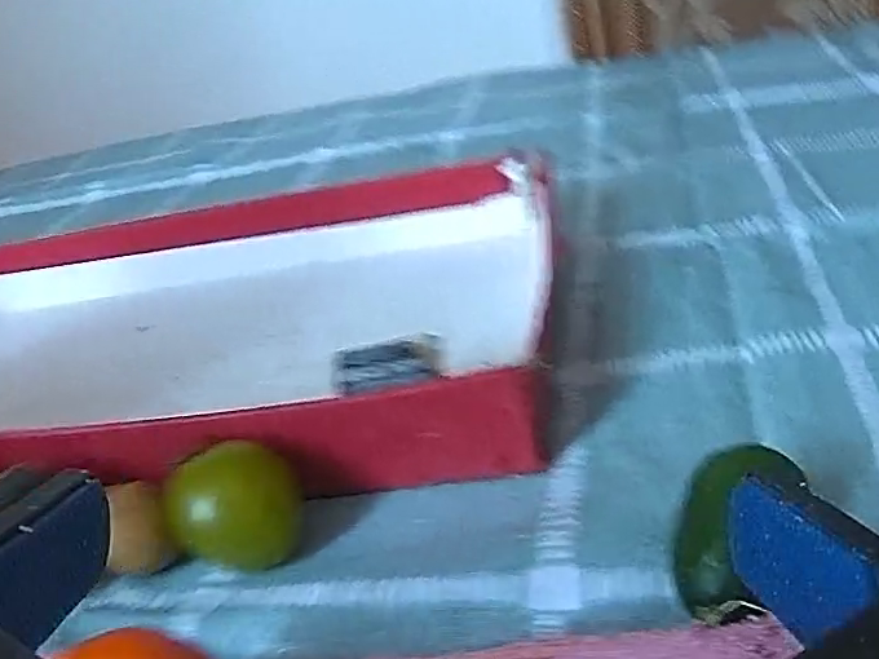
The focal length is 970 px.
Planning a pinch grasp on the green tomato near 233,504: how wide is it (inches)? 1.4 in.
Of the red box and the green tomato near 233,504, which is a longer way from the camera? The red box.
